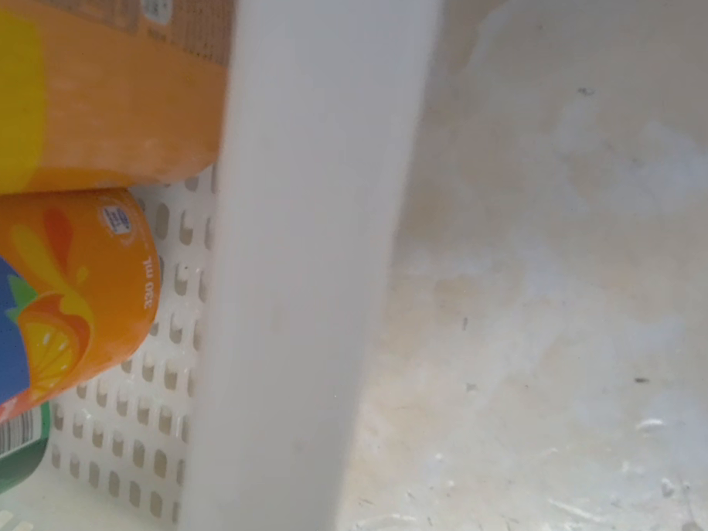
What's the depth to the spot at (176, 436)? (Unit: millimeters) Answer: About 173 mm from the camera.
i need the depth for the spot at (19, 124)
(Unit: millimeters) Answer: That's 79 mm.
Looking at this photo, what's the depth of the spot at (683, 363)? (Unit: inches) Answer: Roughly 5.7 in.
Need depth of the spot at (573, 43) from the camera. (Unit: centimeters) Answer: About 13.5 cm.
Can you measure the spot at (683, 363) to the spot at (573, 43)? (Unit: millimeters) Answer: The distance is about 74 mm.
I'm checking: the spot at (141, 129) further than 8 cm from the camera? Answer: yes
